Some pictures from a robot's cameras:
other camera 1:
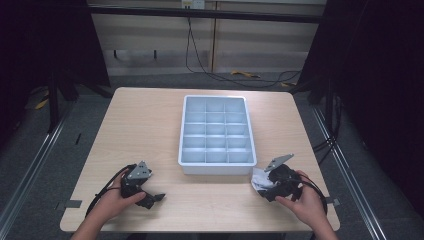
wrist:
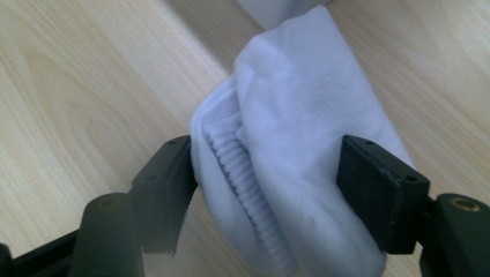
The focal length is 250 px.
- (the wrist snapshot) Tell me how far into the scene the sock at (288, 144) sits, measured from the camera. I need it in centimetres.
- 9.2 centimeters
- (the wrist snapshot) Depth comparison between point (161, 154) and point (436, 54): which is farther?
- Point (436, 54)
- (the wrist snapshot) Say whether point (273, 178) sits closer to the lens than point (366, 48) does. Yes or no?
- Yes
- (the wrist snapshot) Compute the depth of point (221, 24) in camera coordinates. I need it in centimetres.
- 13.7 centimeters
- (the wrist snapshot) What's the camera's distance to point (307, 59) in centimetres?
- 9.7 centimeters
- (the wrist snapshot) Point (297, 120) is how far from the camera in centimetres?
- 9.5 centimeters
